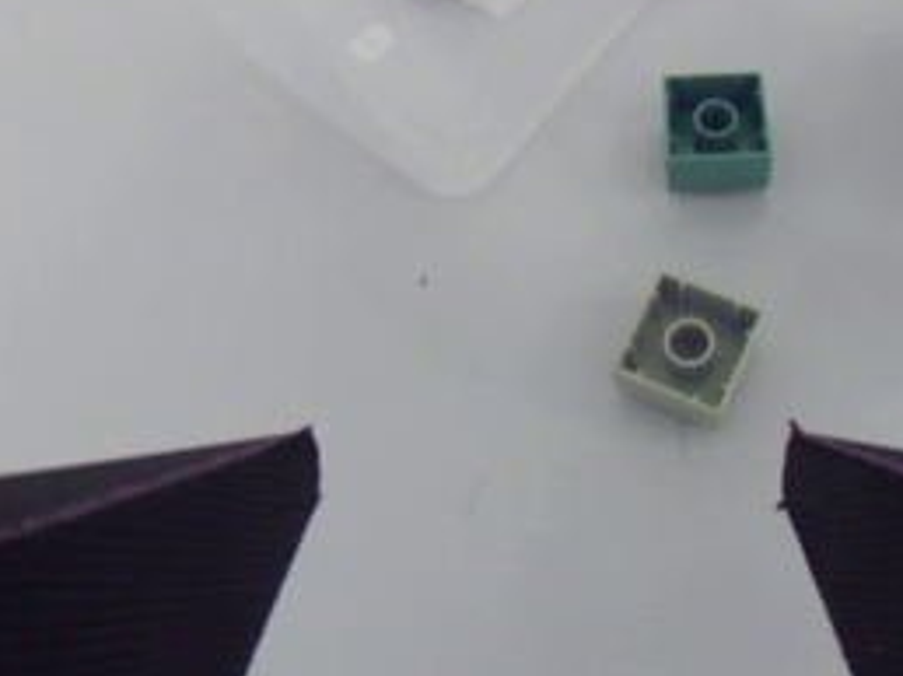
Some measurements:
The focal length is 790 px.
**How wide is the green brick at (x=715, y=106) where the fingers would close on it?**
Around 3.2 cm.

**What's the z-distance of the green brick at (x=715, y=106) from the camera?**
Around 23.7 cm.

